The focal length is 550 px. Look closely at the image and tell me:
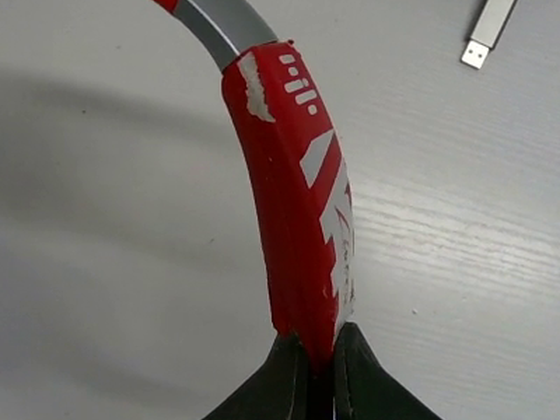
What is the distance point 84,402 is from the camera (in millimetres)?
321

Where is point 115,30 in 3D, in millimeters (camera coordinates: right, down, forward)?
(-92, -101, 327)

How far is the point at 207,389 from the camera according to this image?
1.033 feet

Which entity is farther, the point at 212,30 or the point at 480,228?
the point at 480,228

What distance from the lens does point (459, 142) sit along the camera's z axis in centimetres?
30.7

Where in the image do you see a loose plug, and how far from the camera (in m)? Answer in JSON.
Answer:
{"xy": [490, 24], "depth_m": 0.300}

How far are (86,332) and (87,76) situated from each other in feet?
0.478

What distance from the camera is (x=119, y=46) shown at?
1.072 feet

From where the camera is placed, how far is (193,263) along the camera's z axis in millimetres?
318

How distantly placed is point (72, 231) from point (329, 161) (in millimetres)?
247

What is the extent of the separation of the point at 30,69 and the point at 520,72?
277 millimetres

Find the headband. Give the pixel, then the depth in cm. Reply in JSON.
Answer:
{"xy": [294, 177], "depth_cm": 10.7}

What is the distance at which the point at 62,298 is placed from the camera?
325mm

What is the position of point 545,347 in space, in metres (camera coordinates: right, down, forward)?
(0.152, 0.079, 0.297)

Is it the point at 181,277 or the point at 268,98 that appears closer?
the point at 268,98

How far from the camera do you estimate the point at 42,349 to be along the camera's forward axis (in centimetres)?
32.4

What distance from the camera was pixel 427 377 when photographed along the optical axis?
303 mm

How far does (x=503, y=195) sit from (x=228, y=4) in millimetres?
239
